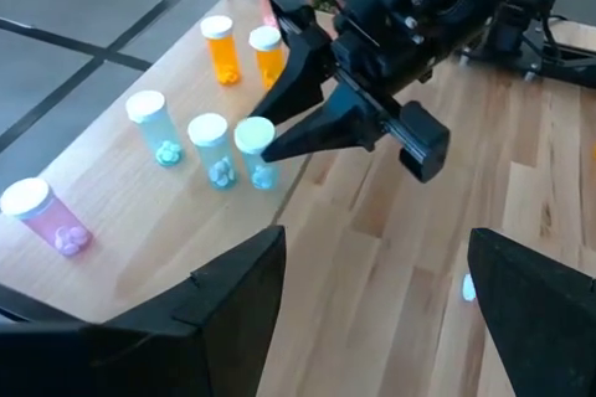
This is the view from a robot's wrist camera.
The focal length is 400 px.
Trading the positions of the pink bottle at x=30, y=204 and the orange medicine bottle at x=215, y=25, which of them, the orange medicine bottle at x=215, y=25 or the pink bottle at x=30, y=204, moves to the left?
the orange medicine bottle
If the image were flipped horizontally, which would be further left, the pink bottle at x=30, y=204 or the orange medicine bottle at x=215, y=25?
the orange medicine bottle
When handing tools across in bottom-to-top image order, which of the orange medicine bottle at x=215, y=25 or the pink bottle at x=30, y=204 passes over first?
the pink bottle
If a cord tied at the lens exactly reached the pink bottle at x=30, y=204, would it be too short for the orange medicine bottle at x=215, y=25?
yes
